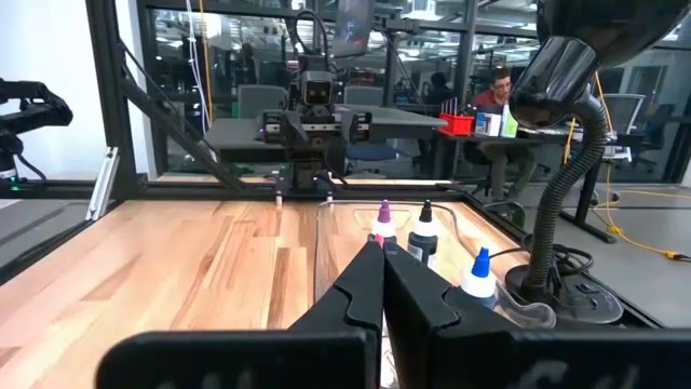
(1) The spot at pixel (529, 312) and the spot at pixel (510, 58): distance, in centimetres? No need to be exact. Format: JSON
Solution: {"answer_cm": 401}
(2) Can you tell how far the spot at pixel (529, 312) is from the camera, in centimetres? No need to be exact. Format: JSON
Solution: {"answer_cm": 39}
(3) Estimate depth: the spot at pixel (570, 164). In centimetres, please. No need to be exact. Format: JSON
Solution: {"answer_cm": 37}
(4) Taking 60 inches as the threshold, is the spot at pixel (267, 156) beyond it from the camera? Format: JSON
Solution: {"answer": false}
